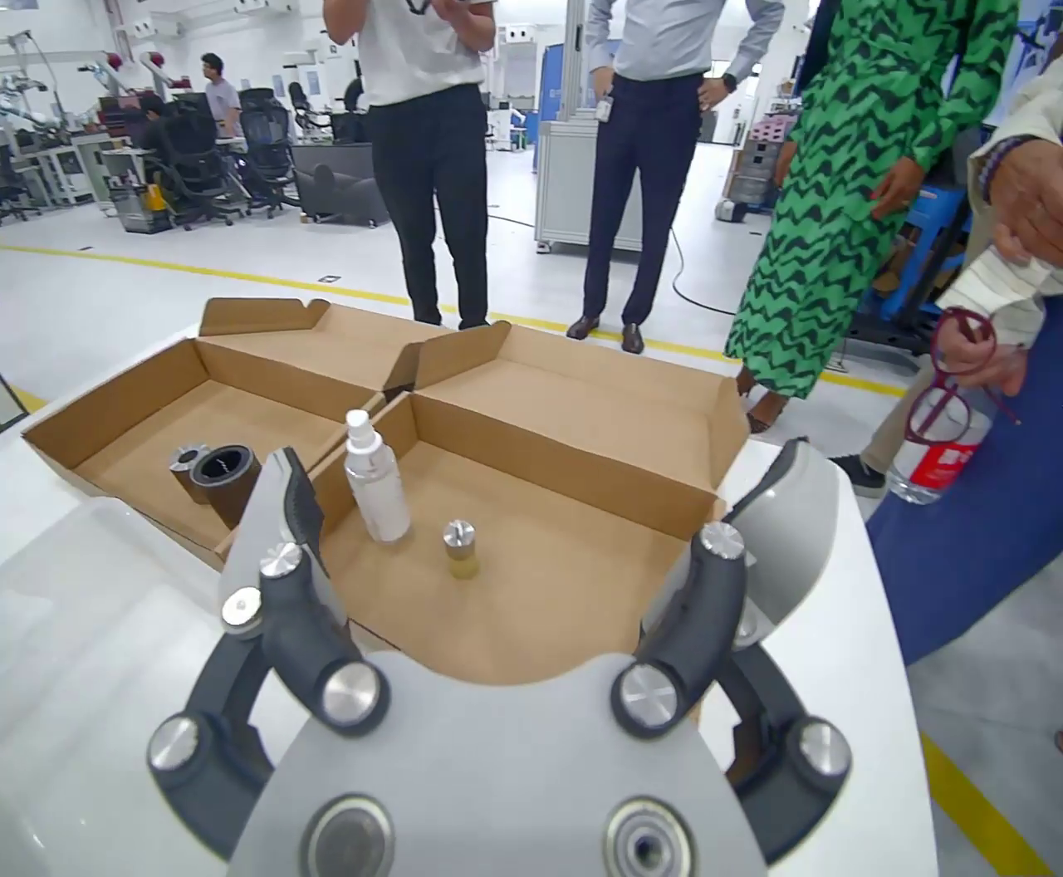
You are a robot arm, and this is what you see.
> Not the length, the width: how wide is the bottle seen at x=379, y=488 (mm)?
38mm wide.
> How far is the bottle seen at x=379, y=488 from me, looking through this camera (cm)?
Around 31.6cm.
